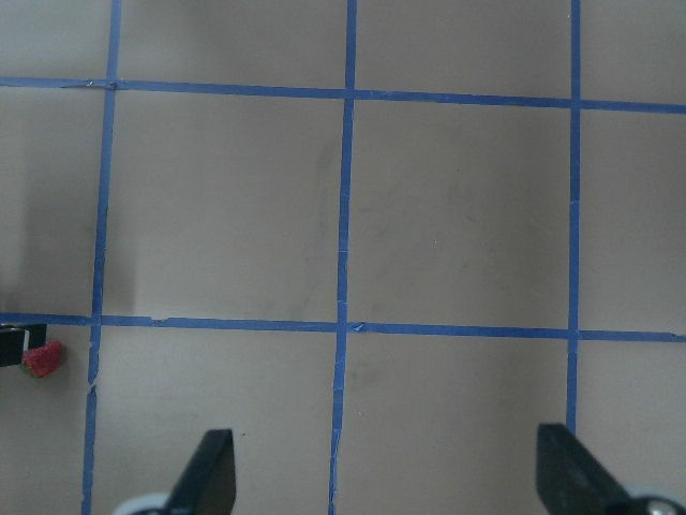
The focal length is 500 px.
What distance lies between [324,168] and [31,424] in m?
0.383

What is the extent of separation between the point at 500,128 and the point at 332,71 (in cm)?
18.1

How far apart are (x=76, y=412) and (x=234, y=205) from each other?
0.839 feet

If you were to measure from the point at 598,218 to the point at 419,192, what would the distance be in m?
0.186

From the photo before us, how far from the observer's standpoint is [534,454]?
0.501 meters

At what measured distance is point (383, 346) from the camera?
50.0 cm

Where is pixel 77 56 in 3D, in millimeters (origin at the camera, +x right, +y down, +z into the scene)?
(-270, -205, 501)

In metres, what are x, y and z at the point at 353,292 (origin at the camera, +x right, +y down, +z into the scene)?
(0.009, 0.034, 0.501)

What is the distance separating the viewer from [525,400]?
1.648ft

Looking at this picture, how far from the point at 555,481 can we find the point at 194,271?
421mm

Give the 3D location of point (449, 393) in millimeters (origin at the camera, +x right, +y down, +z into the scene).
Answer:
(105, 135, 500)

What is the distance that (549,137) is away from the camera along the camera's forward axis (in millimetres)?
512

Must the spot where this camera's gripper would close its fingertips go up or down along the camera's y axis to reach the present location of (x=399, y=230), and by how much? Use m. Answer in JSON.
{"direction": "up", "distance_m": 0.087}

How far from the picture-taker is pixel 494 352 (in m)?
0.503

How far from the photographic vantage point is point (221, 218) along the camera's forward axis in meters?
0.500

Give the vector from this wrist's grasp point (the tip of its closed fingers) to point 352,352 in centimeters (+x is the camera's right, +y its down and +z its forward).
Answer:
(-0.5, 3.6, 33.9)

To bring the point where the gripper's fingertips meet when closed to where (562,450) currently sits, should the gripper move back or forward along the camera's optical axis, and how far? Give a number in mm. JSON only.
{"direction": "back", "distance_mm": 31}

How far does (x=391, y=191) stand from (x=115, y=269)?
28.7 cm

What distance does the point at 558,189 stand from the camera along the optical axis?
51.0 cm

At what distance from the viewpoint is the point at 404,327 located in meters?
0.501

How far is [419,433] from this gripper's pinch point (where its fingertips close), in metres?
0.363

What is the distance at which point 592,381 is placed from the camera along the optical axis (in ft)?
1.656
